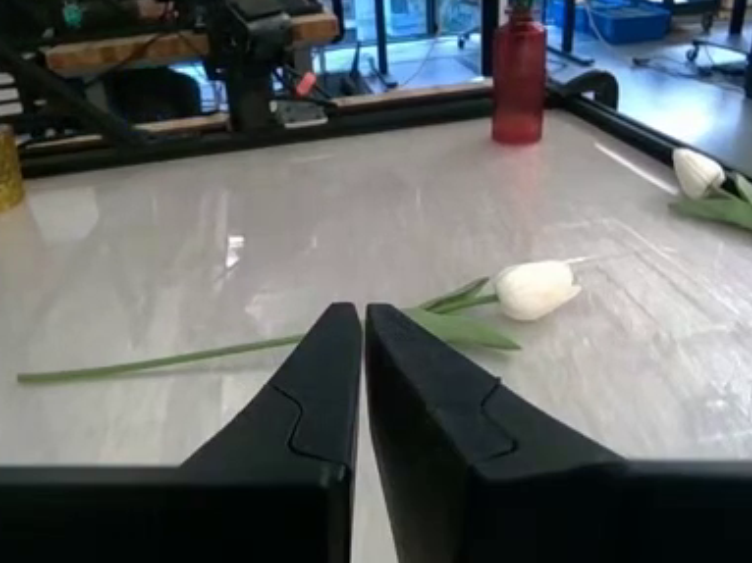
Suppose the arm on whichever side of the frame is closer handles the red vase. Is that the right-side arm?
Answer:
yes
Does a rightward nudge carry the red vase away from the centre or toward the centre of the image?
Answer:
away from the centre
